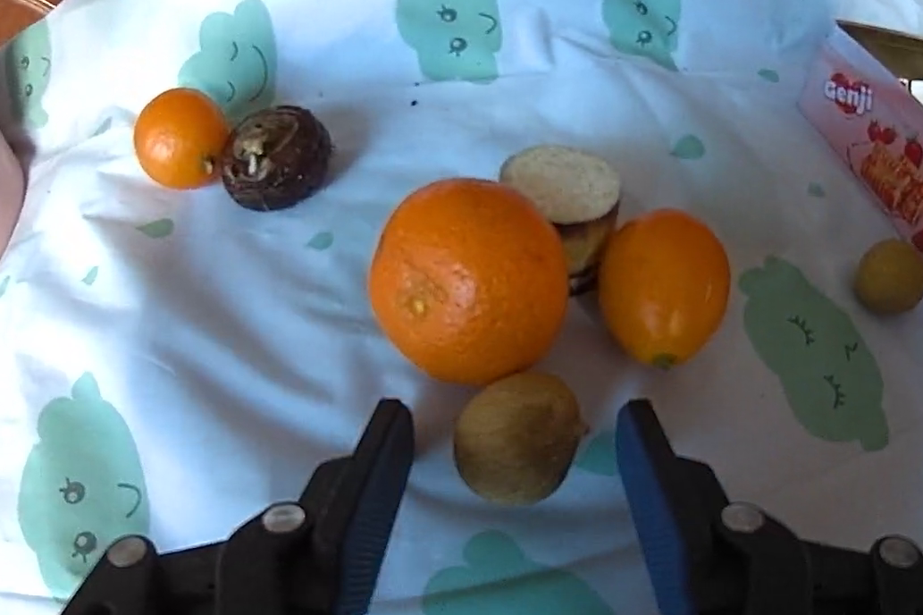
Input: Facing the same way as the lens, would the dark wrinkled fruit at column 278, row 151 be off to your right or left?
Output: left
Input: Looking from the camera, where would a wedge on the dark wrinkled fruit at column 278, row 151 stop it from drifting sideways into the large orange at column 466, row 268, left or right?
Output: right
